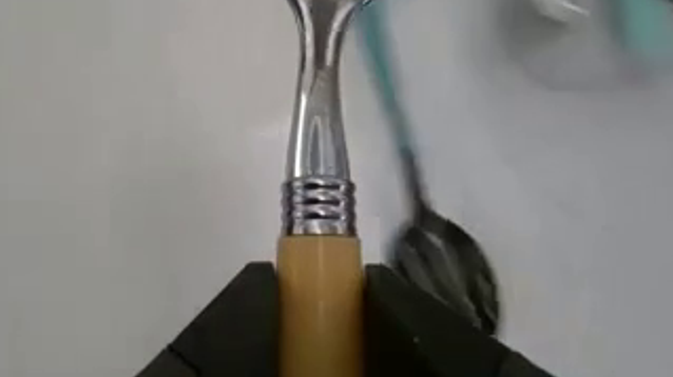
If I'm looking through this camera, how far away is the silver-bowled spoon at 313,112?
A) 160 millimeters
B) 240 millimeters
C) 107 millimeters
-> C)
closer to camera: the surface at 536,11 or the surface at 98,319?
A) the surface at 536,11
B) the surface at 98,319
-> B)
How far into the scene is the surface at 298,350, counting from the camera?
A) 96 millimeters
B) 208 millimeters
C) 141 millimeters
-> A)
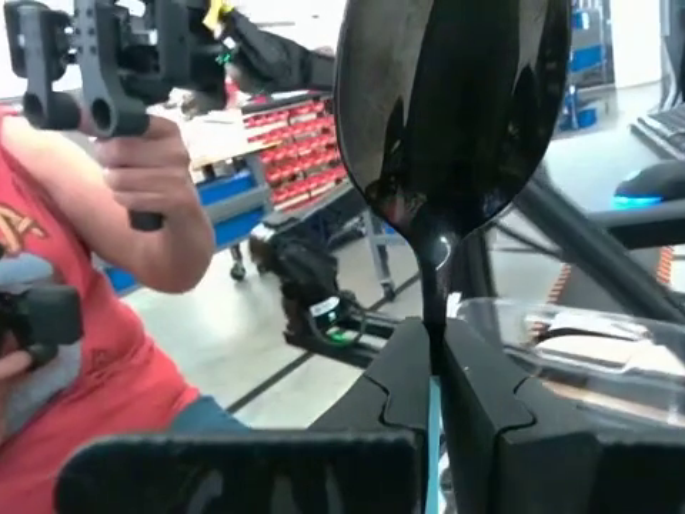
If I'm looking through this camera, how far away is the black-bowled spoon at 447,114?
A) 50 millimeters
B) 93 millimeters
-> B)
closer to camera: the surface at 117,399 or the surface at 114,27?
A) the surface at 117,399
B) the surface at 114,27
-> B)
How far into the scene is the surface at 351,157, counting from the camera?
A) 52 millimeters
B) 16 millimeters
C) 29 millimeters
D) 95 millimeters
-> D)
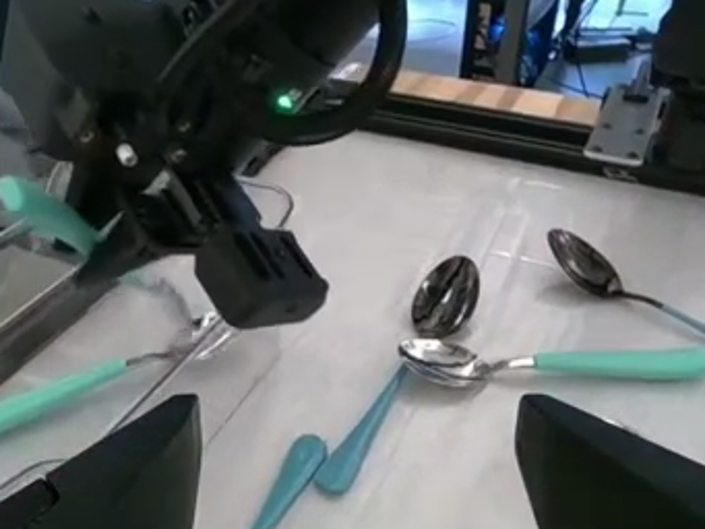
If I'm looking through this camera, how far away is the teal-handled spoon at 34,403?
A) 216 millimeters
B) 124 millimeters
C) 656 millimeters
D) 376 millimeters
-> D)
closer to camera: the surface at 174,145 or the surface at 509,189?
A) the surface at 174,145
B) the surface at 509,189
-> A)
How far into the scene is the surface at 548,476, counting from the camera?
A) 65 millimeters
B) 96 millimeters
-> B)
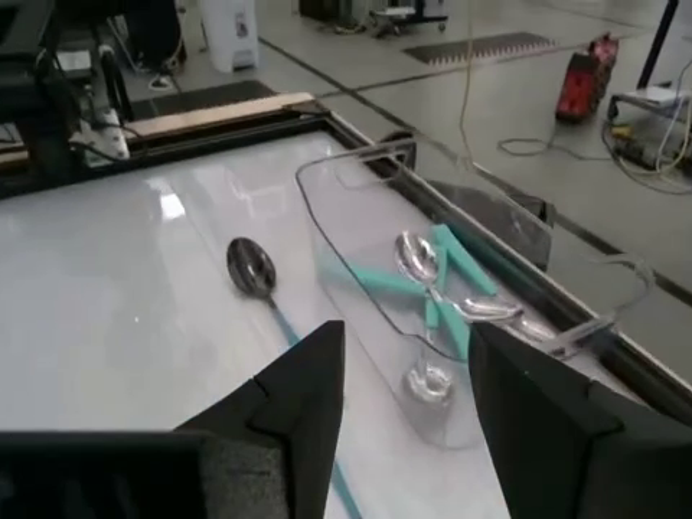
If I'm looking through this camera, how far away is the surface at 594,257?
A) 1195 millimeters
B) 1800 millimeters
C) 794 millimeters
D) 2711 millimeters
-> B)
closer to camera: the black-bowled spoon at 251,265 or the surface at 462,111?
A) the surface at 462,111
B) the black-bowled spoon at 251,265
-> B)
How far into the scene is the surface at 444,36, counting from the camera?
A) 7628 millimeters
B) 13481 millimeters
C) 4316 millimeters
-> C)
